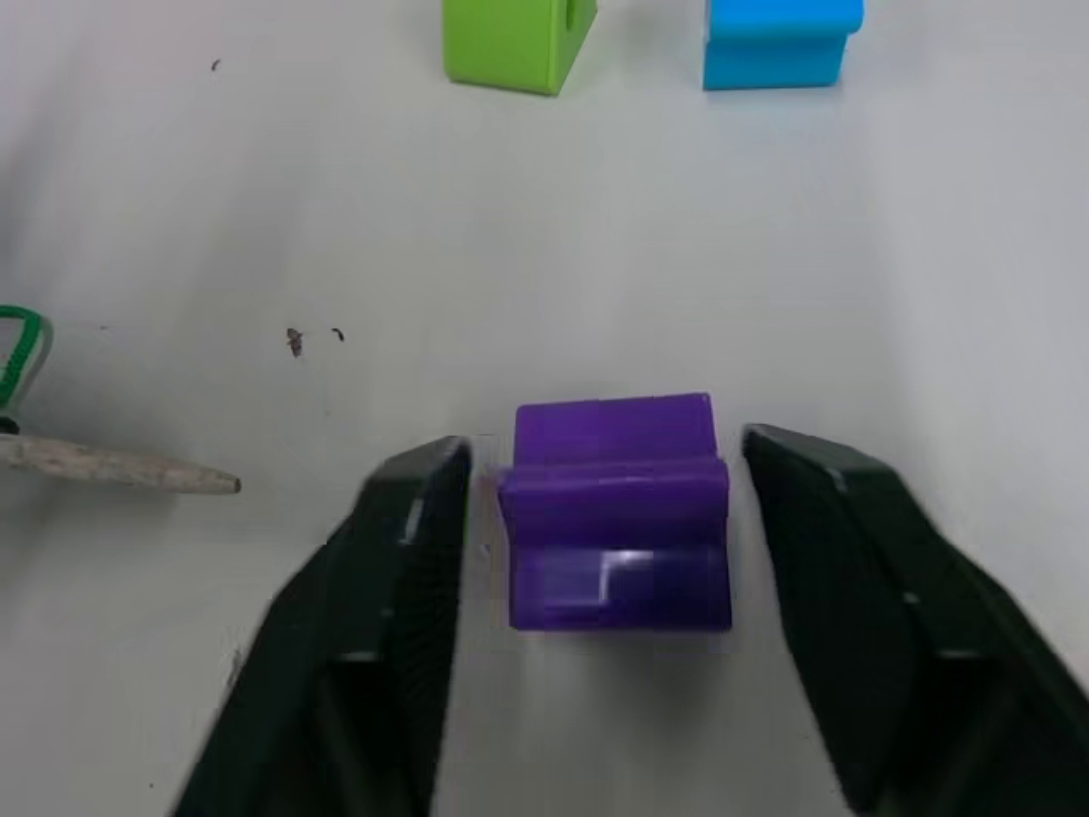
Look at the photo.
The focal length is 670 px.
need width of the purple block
0.032 m
